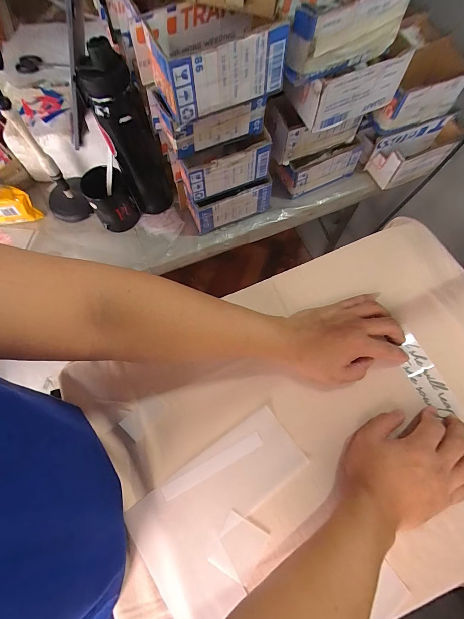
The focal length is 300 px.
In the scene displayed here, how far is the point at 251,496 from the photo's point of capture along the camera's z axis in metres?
0.335

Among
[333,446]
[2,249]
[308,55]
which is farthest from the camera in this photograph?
[308,55]

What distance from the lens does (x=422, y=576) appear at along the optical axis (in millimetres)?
309

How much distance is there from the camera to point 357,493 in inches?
11.74

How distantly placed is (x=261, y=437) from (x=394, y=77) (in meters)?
0.566

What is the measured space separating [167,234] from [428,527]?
2.034ft

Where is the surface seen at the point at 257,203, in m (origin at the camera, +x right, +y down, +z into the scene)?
(0.050, -0.209, 0.619)

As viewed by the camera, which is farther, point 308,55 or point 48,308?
point 308,55

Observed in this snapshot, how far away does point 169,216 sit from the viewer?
0.652 meters

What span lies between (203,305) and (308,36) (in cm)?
36.6

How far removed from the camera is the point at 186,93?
1.226ft

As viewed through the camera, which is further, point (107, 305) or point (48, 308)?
point (107, 305)

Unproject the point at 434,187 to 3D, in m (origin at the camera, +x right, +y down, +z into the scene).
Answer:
(0.484, -0.289, 0.763)

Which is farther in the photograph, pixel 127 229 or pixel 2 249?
pixel 127 229

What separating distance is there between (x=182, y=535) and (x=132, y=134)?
59.1 centimetres

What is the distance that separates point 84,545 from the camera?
0.825 feet

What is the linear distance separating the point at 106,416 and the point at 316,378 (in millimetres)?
273

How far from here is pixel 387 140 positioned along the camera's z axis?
626 millimetres

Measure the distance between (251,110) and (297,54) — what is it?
86 mm

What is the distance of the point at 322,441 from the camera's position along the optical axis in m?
0.353

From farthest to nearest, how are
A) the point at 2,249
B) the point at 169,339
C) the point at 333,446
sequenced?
the point at 333,446 → the point at 169,339 → the point at 2,249

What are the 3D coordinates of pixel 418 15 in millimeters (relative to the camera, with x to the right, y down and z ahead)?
(348, -549, 616)

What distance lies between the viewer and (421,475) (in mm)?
297
